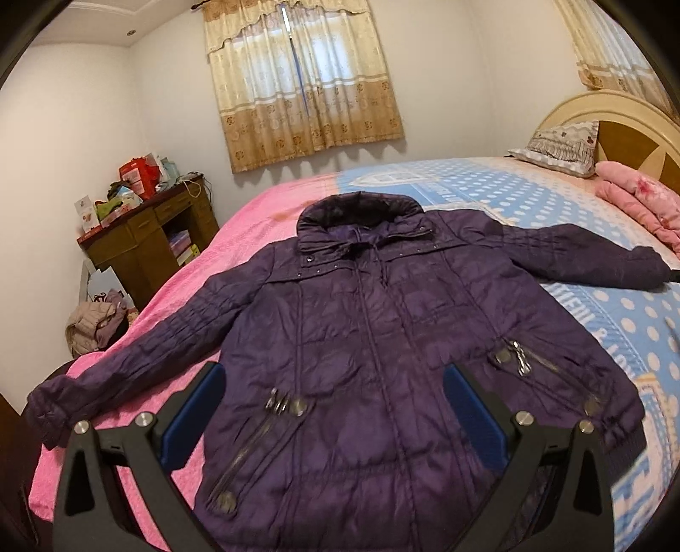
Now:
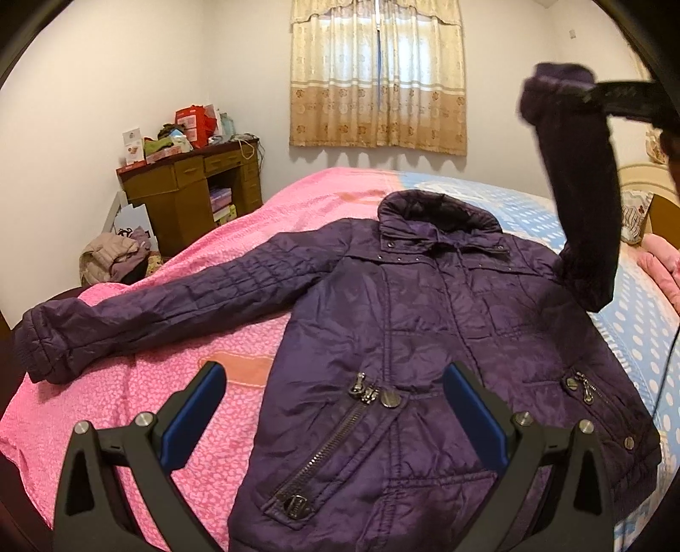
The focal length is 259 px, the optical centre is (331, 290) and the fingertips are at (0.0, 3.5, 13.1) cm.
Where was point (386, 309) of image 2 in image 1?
[299, 325]
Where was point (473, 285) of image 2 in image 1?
[389, 278]
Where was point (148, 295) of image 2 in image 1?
[117, 357]
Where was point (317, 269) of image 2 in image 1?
[239, 303]
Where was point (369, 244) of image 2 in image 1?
[290, 264]
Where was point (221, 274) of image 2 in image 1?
[165, 328]
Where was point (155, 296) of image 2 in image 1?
[122, 357]
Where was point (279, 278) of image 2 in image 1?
[208, 320]
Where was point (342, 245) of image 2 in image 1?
[264, 273]
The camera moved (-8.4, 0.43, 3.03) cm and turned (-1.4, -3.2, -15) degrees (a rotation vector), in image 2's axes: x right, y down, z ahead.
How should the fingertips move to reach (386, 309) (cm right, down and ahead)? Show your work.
Same point in image 1: (299, 325)
Lens distortion: small
With the camera's turn undone = (299, 325) rotated by (1.4, 3.2, 15) degrees = (306, 311)
Disparity in x = 306 - 386 = -80 px
Pixels from centre = 306 - 331 = -25 px
Depth = (focal length × move right - pixels from centre × move ahead) / disparity = (259 × (-8.4) - (-25) × 3.03) / (-80) = (-2175.6 - (-75.75)) / (-80) = -2099.85 / (-80) = 26.2 cm
Right of the camera ≈ 5.7 cm
Down from the camera ≈ 2.0 cm
From the fingertips = (right, down, depth) - fingertips = (5.7, 2.0, 26.2) - (0.0, 3.5, 13.1) = (5.7, -1.5, 13.1) cm
Between the fingers? no
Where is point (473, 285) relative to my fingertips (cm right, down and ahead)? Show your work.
Same point in image 1: (389, 278)
Lens distortion: too large to triangulate
Depth by eye ≈ 29.2 cm
Right of the camera ≈ 17.9 cm
Down from the camera ≈ -0.5 cm
From the fingertips = (right, down, depth) - fingertips = (17.9, -0.5, 29.2) - (0.0, 3.5, 13.1) = (17.9, -4.0, 16.1) cm
Between the fingers? no
